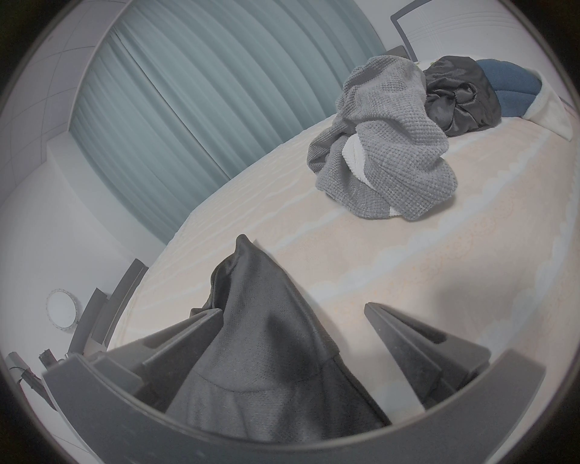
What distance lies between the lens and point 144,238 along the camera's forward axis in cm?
172.0

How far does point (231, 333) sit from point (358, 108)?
25.3cm

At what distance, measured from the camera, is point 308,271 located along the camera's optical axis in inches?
5.08

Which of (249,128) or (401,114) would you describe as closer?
(401,114)

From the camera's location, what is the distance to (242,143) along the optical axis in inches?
45.62

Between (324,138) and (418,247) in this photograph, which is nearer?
(418,247)

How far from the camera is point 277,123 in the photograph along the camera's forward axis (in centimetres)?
105.8

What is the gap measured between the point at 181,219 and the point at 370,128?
211.6cm

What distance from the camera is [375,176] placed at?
110mm

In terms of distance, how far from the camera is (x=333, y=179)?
0.490ft

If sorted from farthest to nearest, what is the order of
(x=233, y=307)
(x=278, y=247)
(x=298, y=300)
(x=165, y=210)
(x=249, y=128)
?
(x=165, y=210) → (x=249, y=128) → (x=278, y=247) → (x=233, y=307) → (x=298, y=300)

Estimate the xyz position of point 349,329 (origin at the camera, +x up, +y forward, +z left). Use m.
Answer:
(-0.058, 0.081, -0.036)

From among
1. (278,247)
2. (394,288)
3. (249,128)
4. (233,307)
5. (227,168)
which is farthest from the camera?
(227,168)

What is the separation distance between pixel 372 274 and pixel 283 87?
1.332 m

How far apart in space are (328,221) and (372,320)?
103mm

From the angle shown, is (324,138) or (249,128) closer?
(324,138)

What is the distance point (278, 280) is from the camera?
0.127 metres

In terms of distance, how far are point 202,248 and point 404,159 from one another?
0.389 meters

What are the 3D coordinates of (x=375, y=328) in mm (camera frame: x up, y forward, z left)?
(-53, 71, -47)

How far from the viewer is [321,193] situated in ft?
0.656

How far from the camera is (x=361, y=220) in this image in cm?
13.2

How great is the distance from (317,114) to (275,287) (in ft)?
4.243

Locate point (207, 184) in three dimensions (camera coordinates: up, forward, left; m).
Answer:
(0.465, 1.400, 0.803)
